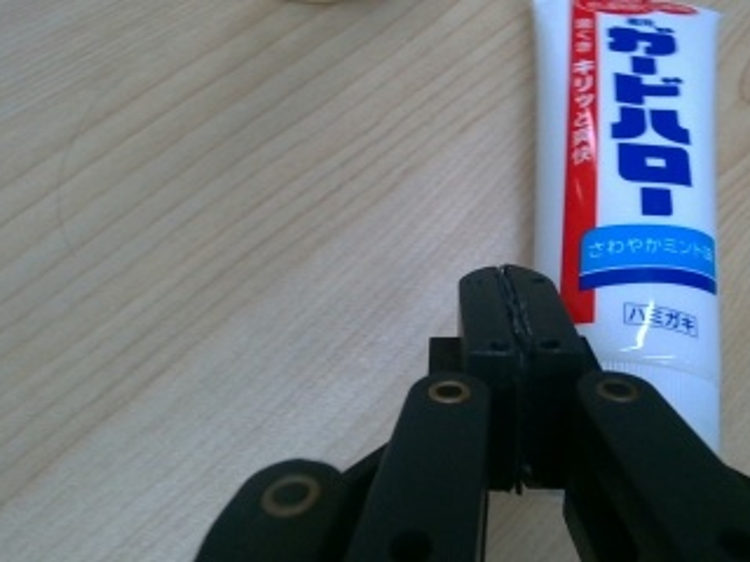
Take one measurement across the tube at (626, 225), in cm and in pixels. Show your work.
True size ≈ 4.3 cm
Edge pixels: (535, 225), (713, 225)
Size in pixels = 713 - 535 = 178 px
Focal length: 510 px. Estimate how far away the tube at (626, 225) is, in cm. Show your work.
Depth = focal length × true size / size in pixels = 510 × 4.3 / 178 = 12.3 cm
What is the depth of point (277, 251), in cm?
13.9
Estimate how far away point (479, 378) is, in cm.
7.8
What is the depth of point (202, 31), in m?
0.162
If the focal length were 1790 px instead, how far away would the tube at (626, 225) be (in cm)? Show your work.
Depth = focal length × true size / size in pixels = 1790 × 4.3 / 178 = 43.2 cm
